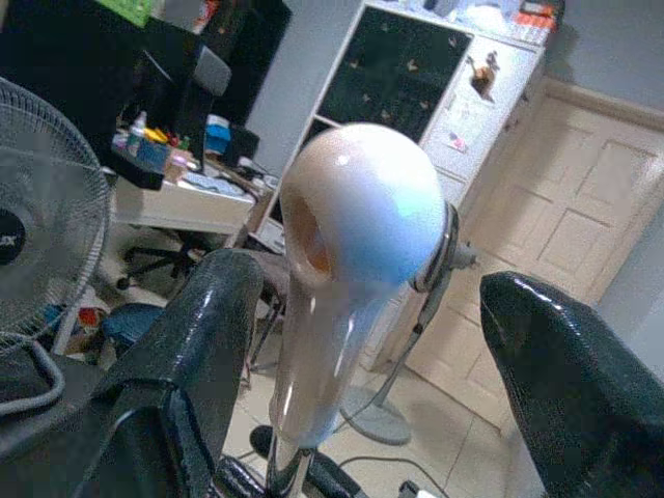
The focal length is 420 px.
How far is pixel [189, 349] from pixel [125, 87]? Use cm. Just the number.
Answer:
109.9
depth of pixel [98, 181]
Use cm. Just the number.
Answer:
81.5
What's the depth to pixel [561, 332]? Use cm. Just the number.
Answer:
7.3
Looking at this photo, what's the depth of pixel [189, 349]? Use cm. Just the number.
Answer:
6.4
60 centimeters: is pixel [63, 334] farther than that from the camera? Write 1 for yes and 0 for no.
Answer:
1
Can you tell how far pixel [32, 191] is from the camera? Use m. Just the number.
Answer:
0.711
